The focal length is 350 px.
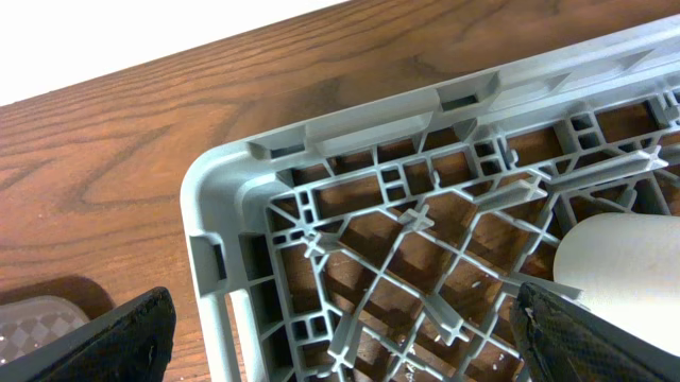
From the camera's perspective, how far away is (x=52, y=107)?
30.6 centimetres

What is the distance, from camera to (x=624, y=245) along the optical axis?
0.162 meters

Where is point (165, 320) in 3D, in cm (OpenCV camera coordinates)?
(-4.6, 3.5, 9.1)

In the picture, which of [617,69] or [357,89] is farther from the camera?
[357,89]

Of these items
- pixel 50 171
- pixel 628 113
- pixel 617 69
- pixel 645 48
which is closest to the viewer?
pixel 645 48

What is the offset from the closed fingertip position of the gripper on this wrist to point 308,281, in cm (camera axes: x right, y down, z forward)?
(-2.0, 3.2, 15.4)

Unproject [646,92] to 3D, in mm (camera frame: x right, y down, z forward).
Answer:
(200, -62, 220)

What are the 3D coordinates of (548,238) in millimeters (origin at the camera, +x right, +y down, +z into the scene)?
(135, 31, 217)

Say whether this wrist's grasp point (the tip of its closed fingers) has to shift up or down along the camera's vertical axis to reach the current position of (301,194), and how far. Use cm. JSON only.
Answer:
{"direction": "up", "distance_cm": 3.1}

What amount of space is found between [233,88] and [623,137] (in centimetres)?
29.4

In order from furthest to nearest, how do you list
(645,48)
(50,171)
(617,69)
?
(50,171), (617,69), (645,48)

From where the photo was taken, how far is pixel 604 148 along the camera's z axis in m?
0.223

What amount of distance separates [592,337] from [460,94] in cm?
13.0

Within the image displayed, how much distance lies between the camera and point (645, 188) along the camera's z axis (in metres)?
0.219

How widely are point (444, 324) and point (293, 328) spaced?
0.114 metres

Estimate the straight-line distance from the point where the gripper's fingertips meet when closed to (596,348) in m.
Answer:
0.058

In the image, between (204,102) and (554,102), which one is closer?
(554,102)

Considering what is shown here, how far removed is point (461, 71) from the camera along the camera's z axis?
266 millimetres

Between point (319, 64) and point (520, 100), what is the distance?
157mm

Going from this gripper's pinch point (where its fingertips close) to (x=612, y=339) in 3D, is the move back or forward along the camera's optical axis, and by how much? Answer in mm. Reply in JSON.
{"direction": "back", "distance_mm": 31}

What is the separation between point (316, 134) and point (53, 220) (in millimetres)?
264

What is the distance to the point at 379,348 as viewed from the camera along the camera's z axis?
0.782 ft

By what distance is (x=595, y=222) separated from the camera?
0.198 metres

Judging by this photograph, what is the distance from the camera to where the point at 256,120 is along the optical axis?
281mm

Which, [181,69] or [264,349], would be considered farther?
[181,69]

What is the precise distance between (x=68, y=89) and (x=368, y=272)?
30.8cm

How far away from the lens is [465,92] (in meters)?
0.170
